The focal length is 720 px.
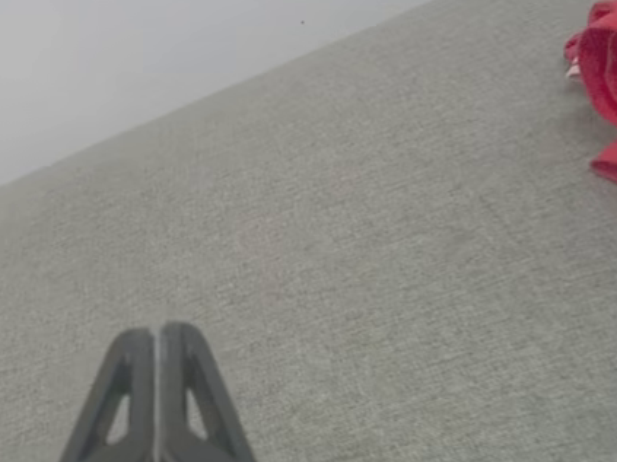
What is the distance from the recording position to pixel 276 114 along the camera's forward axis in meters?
0.363

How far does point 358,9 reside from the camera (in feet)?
1.944

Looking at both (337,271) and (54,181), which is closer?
(337,271)

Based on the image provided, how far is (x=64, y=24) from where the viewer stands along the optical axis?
1.771 ft

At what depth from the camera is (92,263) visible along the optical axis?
305mm

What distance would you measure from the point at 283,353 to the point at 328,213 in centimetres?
6.7

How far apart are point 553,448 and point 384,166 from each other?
13.1 cm

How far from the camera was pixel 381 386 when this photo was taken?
0.704 ft

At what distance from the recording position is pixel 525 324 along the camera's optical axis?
0.716ft

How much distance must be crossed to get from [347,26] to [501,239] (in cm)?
39.1

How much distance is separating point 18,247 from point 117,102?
0.273 meters

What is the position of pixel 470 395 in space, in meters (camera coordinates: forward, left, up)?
(0.206, -0.041, -0.044)

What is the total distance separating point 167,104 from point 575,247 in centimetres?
42.5

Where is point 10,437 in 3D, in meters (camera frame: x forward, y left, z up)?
(0.239, 0.104, -0.074)

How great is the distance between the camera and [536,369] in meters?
0.207

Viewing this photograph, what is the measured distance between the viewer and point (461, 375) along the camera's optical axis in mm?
211

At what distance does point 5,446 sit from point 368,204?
158 mm

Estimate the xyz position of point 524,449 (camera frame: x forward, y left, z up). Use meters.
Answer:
(0.191, -0.051, -0.054)

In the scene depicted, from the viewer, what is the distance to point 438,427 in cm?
20.1

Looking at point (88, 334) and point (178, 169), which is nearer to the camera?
point (88, 334)
